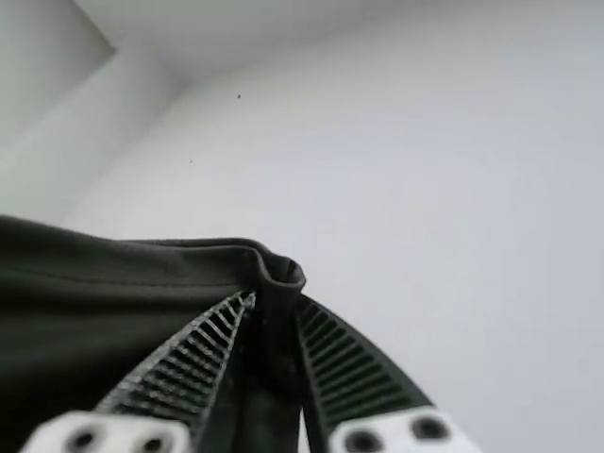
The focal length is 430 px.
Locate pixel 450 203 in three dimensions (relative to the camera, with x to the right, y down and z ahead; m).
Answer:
(0.138, -0.016, 0.387)

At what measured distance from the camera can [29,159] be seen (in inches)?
33.86

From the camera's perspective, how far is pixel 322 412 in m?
0.084

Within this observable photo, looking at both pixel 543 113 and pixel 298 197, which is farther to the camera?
pixel 298 197

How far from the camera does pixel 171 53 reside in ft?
3.274

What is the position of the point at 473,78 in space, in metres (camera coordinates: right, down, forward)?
(0.201, -0.162, 0.490)

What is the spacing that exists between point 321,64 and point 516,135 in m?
0.417

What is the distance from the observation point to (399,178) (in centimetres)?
44.4

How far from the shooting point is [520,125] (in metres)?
0.405

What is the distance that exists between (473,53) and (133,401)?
21.99 inches

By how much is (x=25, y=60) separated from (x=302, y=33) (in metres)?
0.578

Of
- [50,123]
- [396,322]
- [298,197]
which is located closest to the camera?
[396,322]

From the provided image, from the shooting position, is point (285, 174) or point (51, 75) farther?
point (51, 75)

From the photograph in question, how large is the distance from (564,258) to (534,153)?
0.376 feet

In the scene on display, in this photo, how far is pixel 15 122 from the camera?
88.0cm

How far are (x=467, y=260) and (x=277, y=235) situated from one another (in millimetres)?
214

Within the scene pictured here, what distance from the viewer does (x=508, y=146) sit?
0.396 m

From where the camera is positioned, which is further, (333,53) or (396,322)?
(333,53)

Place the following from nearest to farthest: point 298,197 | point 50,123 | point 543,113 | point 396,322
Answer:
point 396,322, point 543,113, point 298,197, point 50,123

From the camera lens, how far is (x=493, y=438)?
25.1 centimetres

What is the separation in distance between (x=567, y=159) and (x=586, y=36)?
182 millimetres

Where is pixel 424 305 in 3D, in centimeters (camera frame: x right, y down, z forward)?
(9.9, 6.6, 33.3)

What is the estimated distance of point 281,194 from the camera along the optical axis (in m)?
0.536
